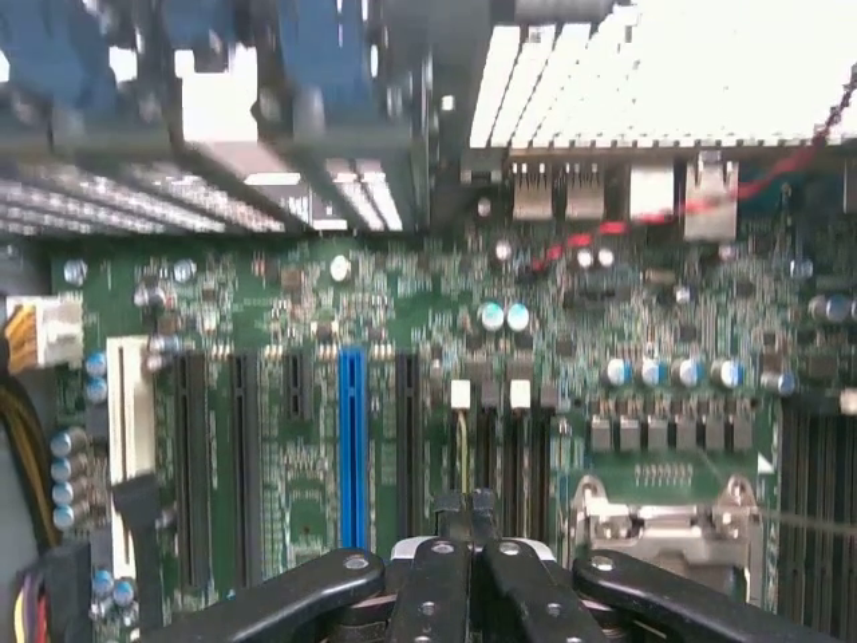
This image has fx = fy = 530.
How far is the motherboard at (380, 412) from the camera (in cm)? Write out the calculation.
Physical size ~ 27.8 cm
Edge pixels: (67, 427), (824, 393)
Size in pixels = sqrt((824 - 67)**2 + (427 - 393)**2) = 758 px
Depth = focal length * physical size / size in pixels = 530 * 27.8 / 758 = 19.4 cm
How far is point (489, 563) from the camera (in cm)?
9.7
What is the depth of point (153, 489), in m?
0.185
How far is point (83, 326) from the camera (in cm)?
19.8
